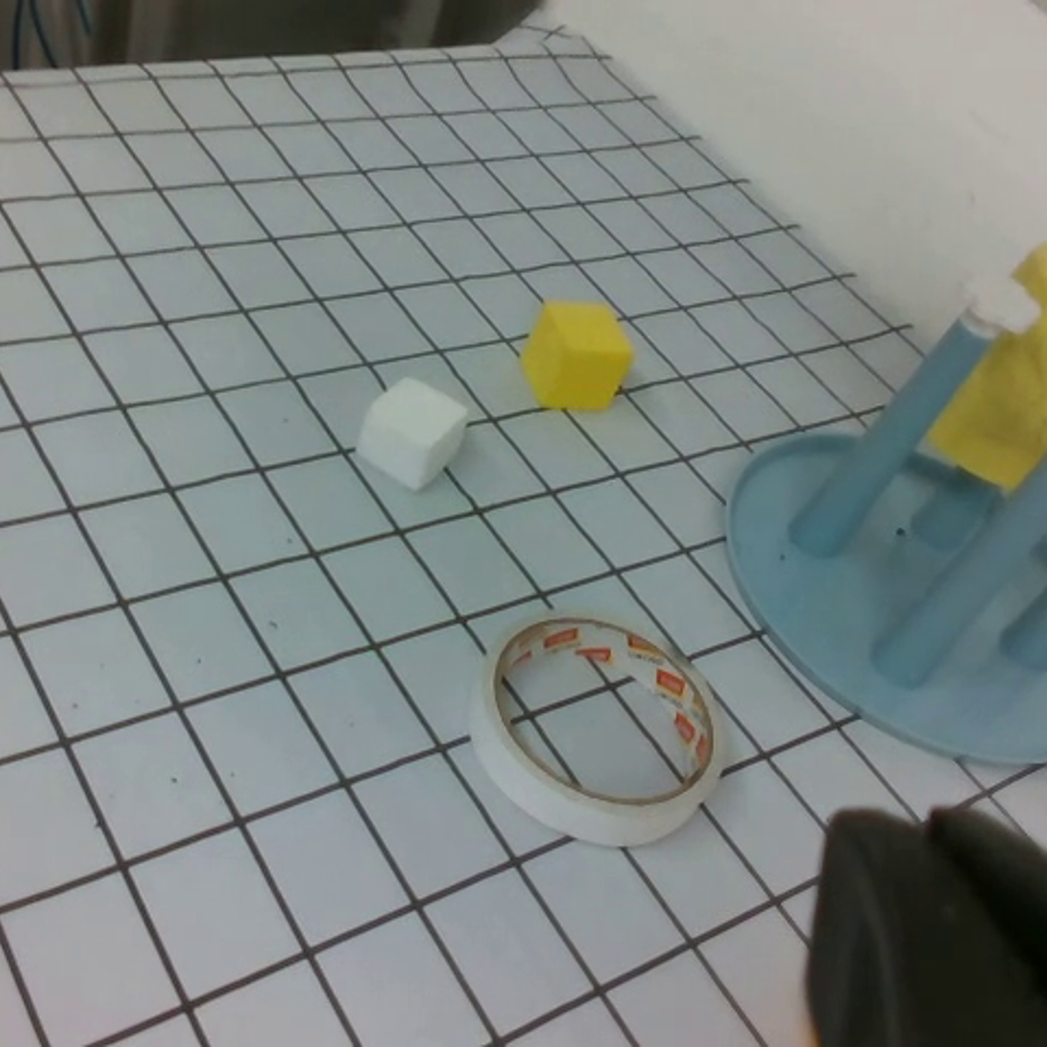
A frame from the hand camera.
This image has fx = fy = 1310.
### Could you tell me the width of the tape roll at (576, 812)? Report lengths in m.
0.086 metres, roughly.

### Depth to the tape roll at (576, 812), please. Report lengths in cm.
About 43.1 centimetres from the camera.

